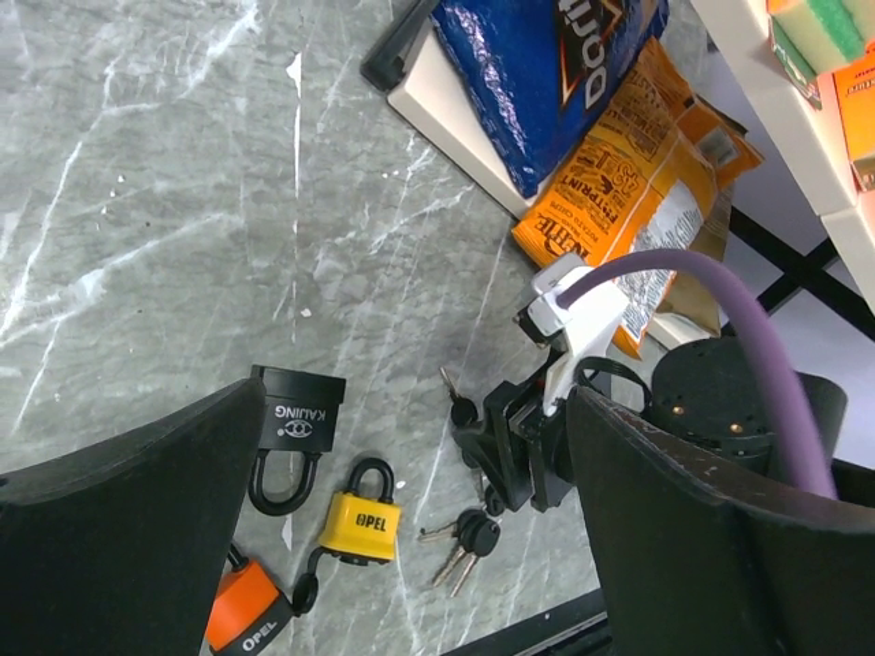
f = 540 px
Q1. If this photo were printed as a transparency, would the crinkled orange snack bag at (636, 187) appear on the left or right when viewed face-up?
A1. Right.

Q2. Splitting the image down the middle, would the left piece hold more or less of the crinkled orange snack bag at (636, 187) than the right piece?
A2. Less.

